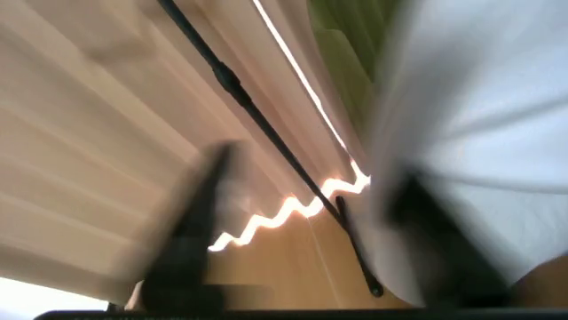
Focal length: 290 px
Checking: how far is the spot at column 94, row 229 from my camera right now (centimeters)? about 99.6 cm
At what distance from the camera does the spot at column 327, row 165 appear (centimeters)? about 117.1 cm
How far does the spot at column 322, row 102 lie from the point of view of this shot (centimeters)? about 92.6 cm
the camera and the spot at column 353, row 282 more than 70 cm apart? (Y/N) Y
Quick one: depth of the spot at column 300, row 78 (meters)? about 0.837 m
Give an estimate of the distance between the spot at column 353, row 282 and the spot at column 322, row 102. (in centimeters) about 68.1 cm
